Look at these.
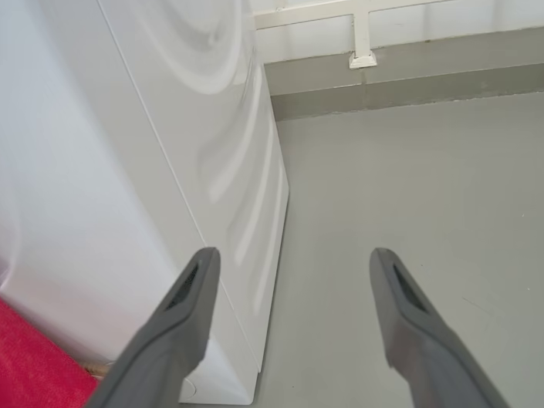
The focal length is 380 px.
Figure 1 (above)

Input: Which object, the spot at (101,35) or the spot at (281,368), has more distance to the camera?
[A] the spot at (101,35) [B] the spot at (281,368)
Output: B
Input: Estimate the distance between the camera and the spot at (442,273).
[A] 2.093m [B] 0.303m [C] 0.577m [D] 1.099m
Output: C
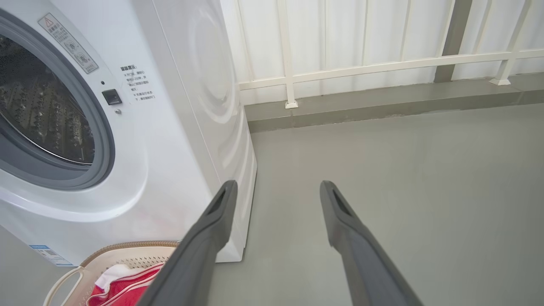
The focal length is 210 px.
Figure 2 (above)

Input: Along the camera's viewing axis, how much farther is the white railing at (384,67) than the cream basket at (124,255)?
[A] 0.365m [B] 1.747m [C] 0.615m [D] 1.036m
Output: C
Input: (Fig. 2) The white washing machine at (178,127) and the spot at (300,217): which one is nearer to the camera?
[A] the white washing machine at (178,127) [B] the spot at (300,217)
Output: A
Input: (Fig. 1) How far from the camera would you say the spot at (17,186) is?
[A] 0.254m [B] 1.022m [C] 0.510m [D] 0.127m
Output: A
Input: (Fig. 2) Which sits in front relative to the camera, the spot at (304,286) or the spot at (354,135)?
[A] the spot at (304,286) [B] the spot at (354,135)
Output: A
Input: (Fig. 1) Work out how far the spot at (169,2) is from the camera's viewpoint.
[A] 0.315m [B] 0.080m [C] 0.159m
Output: A
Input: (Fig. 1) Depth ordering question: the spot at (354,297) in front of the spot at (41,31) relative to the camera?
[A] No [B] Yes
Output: A
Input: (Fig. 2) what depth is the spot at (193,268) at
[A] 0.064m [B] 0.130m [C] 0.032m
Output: A
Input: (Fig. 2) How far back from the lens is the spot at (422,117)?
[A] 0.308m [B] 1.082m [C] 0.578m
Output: B
